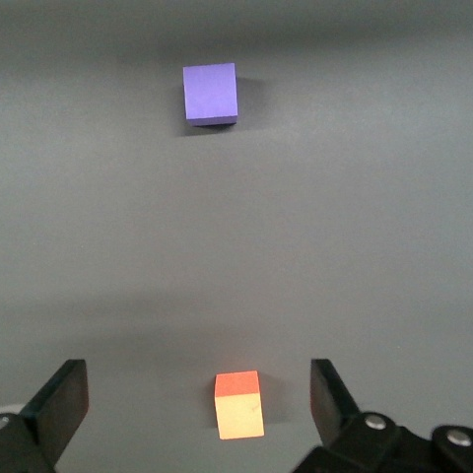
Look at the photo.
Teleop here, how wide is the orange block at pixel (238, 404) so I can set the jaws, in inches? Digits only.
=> 2.4
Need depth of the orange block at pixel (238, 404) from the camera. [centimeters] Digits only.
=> 50.4
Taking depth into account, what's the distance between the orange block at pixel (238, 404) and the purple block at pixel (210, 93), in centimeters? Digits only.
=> 39.6
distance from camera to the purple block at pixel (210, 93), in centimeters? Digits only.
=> 44.3
